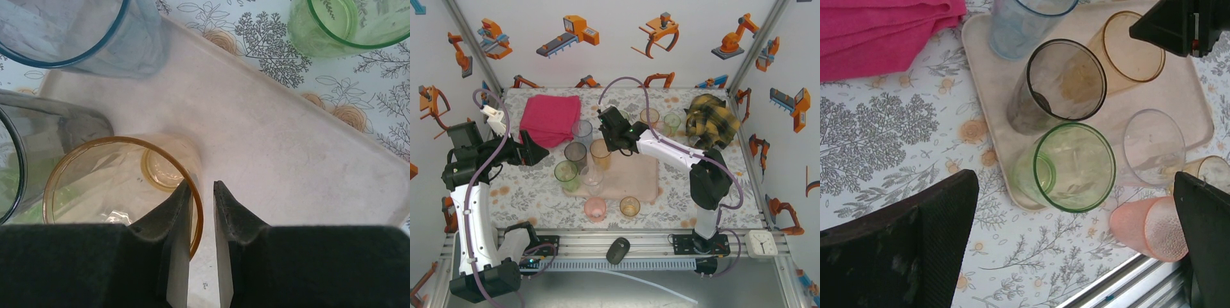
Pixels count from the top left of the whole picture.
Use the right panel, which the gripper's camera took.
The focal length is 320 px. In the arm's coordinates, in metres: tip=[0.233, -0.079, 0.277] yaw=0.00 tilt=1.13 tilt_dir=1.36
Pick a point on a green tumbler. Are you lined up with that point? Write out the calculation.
Green tumbler: at (1070, 166)
Going straight down, the gripper lands at: (988, 194)
Offset right in the image ≈ 0.088 m
Offset up in the image ≈ 0.034 m
Image right, in the arm's axes = (cos(yaw), sin(yaw)) = (cos(0.00), sin(0.00)) = (1.000, 0.000)
Image up, in the arm's axes = (-sin(yaw), cos(yaw)) = (0.000, 1.000)
Move = offset right × image right + offset up × image up = 0.088 × (1.000, 0.000) + 0.034 × (0.000, 1.000) = (0.088, 0.034) m
New position = tip + move = (0.233, -0.079) + (0.088, 0.034) = (0.321, -0.045) m
Distance to move = √(0.088² + 0.034²) = 0.094 m
Lined up (within 0.02 m)? 0.094 ≥ 0.02, so no
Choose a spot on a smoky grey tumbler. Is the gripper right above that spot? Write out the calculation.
Smoky grey tumbler: at (1063, 84)
Going straight down, the gripper lands at: (988, 194)
Offset right in the image ≈ 0.072 m
Offset up in the image ≈ 0.132 m
Image right, in the arm's axes = (cos(yaw), sin(yaw)) = (cos(0.00), sin(0.00)) = (1.000, 0.000)
Image up, in the arm's axes = (-sin(yaw), cos(yaw)) = (0.000, 1.000)
Move = offset right × image right + offset up × image up = 0.072 × (1.000, 0.000) + 0.132 × (0.000, 1.000) = (0.072, 0.132) m
New position = tip + move = (0.233, -0.079) + (0.072, 0.132) = (0.305, 0.053) m
Distance to move = √(0.072² + 0.132²) = 0.150 m
Lined up (within 0.02 m)? 0.150 ≥ 0.02, so no
